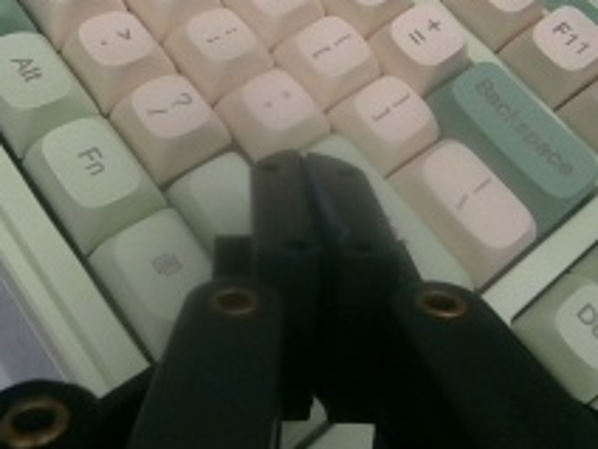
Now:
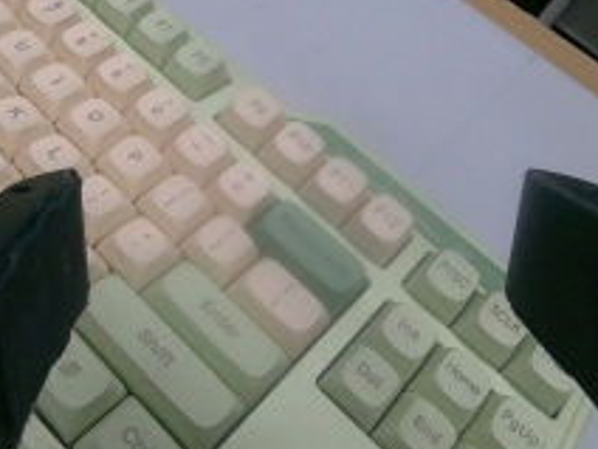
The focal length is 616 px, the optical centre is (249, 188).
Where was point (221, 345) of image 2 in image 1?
hidden
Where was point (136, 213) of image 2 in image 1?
[273, 63]
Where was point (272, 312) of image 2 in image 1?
[456, 216]
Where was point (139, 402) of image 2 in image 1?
hidden
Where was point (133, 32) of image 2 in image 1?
out of view
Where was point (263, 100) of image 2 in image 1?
out of view
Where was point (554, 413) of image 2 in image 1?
out of view
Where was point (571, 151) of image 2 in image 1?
out of view
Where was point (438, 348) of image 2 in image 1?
out of view
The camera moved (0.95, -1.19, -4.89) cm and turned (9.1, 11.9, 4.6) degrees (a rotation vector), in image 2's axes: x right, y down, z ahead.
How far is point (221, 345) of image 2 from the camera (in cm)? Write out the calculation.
In image 1: hidden, so can't triangulate
Depth by eye ≈ 15.8 cm
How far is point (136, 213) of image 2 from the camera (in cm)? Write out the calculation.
In image 1: (273, 63)
Lens distortion: small
Without the rotation = (273, 63) rotated by (-9.1, -11.9, -4.6) degrees = (138, 165)
Disparity in y = 165 − 213 = -48 px
Pixels from centre = 165 − 188 = -23 px
Depth = (focal length × move down − pixels from centre × move ahead) / disparity = (616 × (-1.19) − (-23) × (-4.89)) / (-48) = (-733.04 − 112.47) / (-48) = -845.51 / (-48) = 17.6 cm
